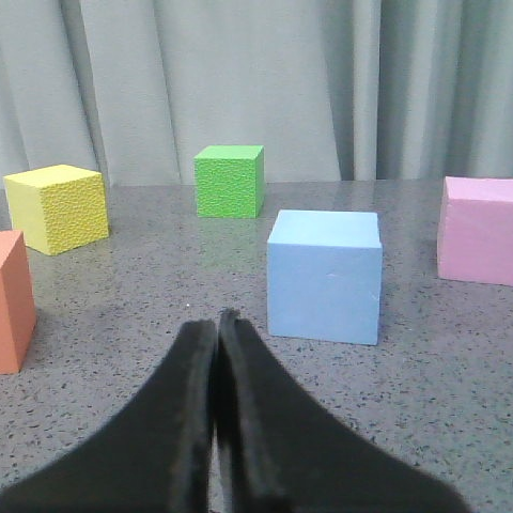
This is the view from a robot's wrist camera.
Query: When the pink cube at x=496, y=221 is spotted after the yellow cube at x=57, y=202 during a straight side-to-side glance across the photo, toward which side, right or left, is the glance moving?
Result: right
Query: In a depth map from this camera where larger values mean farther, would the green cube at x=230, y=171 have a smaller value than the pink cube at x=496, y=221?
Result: no
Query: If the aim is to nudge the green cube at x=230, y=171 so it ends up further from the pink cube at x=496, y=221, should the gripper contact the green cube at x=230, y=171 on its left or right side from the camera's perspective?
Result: right
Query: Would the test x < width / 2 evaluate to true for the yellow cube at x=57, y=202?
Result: yes
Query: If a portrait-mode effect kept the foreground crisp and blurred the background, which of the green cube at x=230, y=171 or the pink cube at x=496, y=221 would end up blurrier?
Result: the green cube
